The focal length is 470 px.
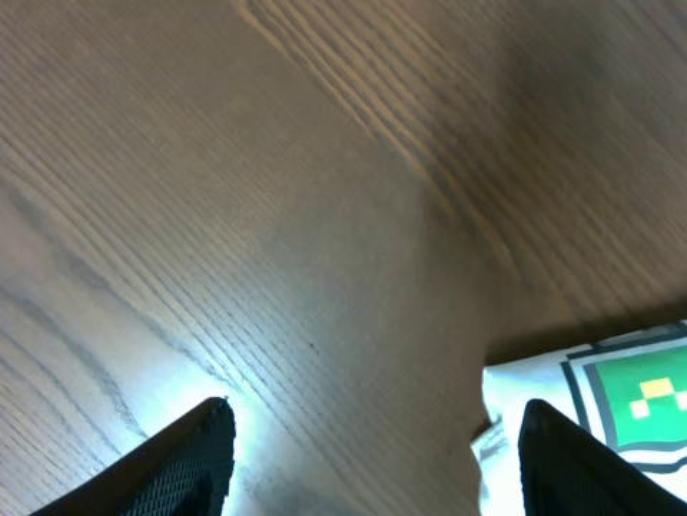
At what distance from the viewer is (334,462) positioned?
1.017 feet

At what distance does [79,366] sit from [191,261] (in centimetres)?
10.0

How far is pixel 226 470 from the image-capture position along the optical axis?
0.10 meters

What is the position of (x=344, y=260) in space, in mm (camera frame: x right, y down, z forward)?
(1, 1, 313)

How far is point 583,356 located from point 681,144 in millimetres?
172

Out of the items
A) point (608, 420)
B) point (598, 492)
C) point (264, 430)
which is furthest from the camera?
point (264, 430)

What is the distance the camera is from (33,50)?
0.32 m

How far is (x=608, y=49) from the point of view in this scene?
1.039ft

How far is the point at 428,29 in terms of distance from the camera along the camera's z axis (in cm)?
31.8

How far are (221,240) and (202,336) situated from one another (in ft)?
0.21

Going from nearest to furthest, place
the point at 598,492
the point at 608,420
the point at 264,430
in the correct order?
1. the point at 598,492
2. the point at 608,420
3. the point at 264,430

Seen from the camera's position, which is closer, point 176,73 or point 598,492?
point 598,492

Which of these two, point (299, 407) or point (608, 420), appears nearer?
point (608, 420)

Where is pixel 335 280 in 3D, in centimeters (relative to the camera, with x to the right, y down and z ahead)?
(-0.5, 1.5, 31.3)

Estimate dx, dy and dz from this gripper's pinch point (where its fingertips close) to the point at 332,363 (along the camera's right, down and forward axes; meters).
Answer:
(-0.011, 0.036, 0.216)

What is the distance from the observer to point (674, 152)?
1.031ft

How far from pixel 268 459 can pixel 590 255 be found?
259mm

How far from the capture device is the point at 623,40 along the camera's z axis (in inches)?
12.47

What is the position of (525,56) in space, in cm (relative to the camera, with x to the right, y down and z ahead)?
(12.8, -14.1, 31.7)

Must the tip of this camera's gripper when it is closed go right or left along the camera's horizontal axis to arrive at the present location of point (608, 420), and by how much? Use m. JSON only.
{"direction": "right", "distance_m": 0.152}

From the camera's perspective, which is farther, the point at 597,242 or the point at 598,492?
the point at 597,242

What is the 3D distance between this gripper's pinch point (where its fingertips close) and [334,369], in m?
0.22

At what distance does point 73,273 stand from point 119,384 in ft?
0.26

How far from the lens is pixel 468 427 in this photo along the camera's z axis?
12.19 inches

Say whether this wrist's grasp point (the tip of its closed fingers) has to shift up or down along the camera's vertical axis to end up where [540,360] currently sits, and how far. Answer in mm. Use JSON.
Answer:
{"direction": "down", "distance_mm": 31}

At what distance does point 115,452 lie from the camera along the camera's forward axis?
0.31 m
